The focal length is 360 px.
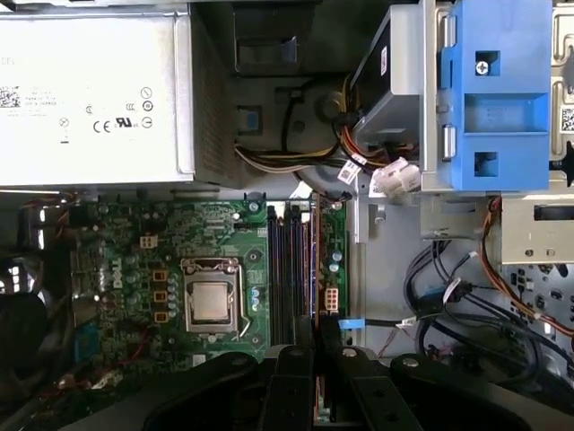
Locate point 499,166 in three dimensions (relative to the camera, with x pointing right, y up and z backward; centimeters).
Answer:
(9.2, 2.3, -15.4)

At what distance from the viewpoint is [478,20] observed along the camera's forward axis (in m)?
0.150

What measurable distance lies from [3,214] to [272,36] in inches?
8.23

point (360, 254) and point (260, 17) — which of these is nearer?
point (260, 17)

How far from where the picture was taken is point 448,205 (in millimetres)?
265

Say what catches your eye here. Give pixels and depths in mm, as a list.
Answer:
- processor socket [213,301]: 309 mm
- blue drive clip [498,90]: 151 mm

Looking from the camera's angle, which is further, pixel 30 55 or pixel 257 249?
pixel 257 249

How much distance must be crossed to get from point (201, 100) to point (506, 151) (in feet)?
0.477

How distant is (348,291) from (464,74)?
215mm

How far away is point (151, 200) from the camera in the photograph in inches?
12.32

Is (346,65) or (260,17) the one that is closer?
(260,17)

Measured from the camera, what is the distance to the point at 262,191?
0.317 metres

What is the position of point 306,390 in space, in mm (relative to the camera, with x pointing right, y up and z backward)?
(5, -43, -90)

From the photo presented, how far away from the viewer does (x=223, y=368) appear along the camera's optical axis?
0.338ft

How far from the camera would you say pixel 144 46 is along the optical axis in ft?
0.532

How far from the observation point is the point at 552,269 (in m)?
0.266

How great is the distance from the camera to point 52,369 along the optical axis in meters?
0.244

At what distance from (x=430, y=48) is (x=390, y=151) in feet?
0.452
